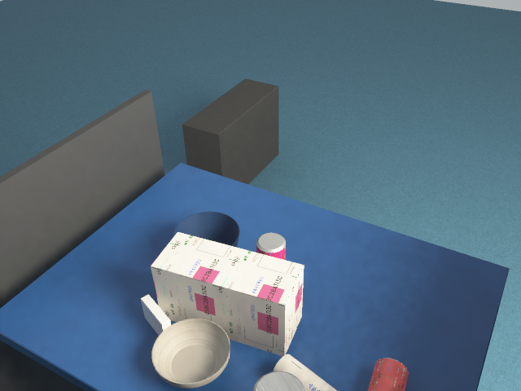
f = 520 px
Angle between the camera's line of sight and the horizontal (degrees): 37 deg
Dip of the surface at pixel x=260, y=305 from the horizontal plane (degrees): 90 deg
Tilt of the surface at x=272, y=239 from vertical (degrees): 90 deg
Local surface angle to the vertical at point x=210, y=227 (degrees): 13 deg
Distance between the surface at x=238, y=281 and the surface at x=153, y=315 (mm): 175 millimeters
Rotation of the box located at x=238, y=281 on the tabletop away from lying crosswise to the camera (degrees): 22 deg
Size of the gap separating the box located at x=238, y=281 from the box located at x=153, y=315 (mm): 7 millimeters
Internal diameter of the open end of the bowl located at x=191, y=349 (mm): 127 millimeters
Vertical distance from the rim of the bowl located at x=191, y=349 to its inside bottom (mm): 39 millimeters
